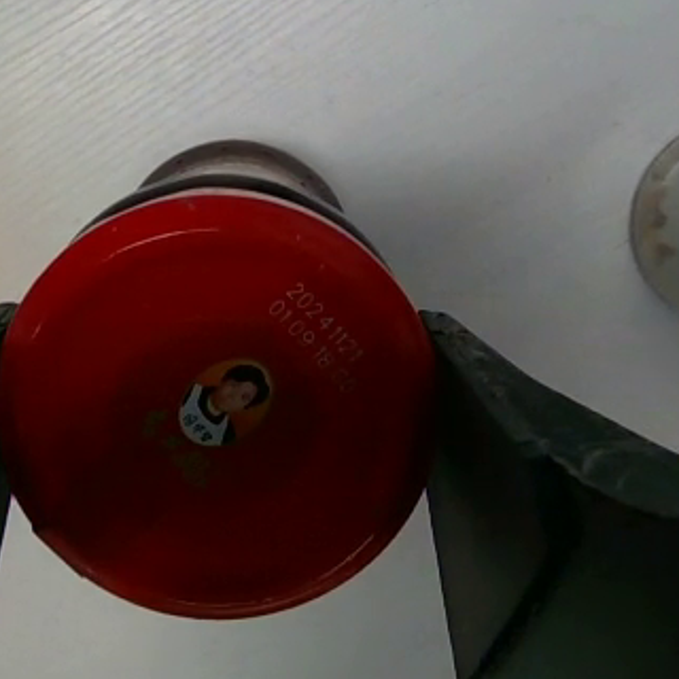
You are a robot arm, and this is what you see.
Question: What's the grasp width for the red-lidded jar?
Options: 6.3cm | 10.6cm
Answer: 6.3cm

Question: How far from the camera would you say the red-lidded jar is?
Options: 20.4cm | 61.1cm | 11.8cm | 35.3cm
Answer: 11.8cm

